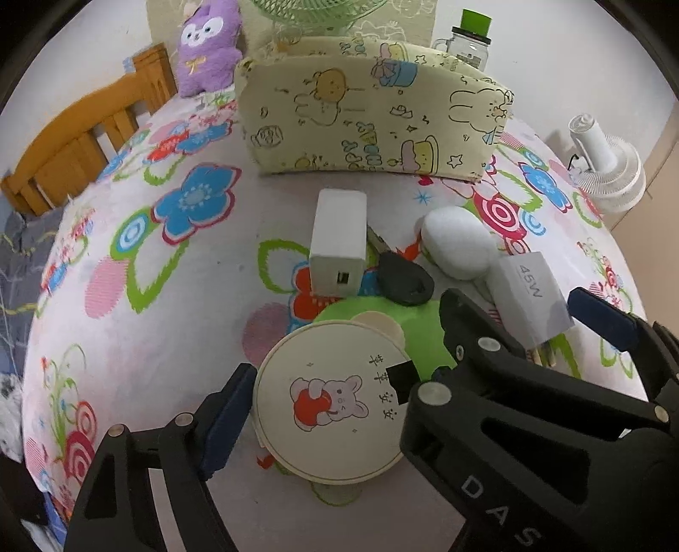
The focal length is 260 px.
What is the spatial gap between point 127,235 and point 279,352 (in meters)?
0.185

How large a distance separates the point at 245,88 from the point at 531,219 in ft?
0.819

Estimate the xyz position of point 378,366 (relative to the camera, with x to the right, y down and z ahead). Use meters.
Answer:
(0.016, 0.030, 0.109)

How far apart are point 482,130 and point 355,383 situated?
19.5cm

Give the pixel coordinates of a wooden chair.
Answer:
[76, 144]

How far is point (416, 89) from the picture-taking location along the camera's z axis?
4.78 inches

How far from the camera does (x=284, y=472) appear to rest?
10.3 centimetres

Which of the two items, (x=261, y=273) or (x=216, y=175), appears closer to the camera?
(x=261, y=273)

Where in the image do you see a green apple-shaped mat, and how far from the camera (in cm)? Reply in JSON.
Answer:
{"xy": [416, 331], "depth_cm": 12.9}

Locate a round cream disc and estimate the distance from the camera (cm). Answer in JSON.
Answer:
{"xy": [331, 403], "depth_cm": 10.2}

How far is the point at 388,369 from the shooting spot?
108 mm

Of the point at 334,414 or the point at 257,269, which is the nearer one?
the point at 334,414

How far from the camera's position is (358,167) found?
18.7cm

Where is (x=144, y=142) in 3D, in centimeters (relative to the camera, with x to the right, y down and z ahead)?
(-28.2, -22.0, 24.2)

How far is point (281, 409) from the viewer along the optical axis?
0.332 feet

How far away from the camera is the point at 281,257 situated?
0.509 feet

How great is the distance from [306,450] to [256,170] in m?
0.206

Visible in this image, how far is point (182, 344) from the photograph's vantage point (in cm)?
12.8

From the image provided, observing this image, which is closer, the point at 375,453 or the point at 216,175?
the point at 375,453

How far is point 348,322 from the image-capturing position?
11.7 centimetres
